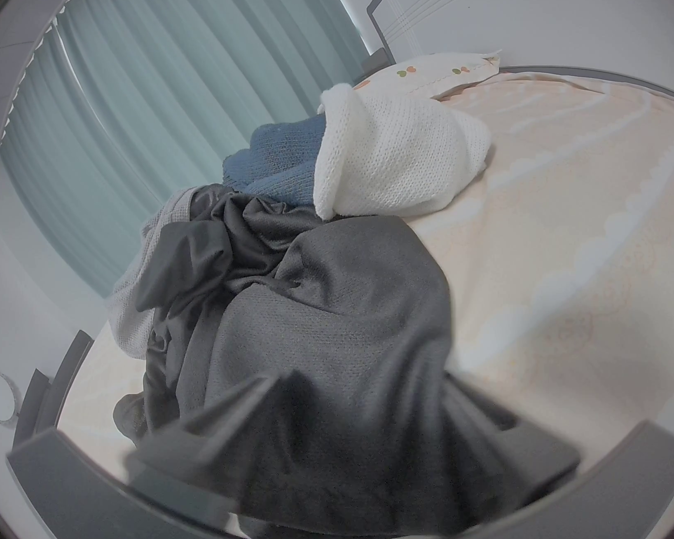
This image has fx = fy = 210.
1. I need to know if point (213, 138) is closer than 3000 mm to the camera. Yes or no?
Yes.
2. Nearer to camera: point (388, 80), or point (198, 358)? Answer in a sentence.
Point (198, 358) is the nearer one.
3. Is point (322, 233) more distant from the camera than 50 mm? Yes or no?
Yes.
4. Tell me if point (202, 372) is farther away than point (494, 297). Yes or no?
Yes.
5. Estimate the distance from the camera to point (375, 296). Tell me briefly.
Estimated at 100 mm.
